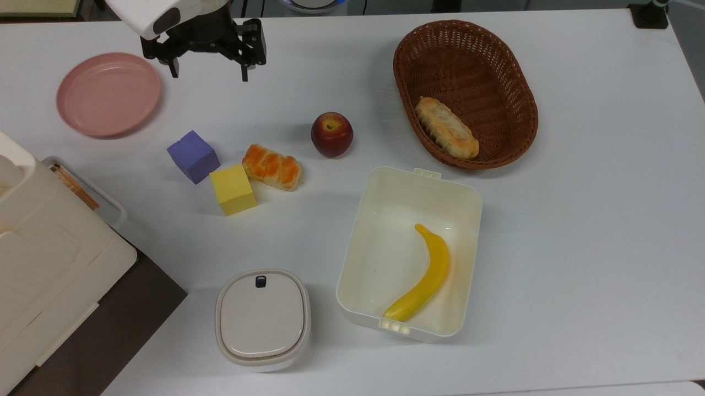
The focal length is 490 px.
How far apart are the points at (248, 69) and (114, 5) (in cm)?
20.9
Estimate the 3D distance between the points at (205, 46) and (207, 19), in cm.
8.1
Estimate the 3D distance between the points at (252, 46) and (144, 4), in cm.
15.9
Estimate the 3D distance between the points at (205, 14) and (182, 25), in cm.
3.2
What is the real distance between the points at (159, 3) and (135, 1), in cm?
2.3
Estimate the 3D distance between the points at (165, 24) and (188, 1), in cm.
3.3
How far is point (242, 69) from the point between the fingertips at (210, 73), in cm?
5.5
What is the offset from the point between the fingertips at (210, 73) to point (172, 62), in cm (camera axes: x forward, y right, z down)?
-4.2, -3.8, -0.3
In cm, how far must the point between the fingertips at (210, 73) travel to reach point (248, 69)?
6.0
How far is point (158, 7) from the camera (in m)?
0.474
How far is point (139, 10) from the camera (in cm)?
47.3
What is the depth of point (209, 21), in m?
0.539
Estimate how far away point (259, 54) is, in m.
0.629
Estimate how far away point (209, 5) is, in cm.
51.0
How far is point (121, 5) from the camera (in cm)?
47.5
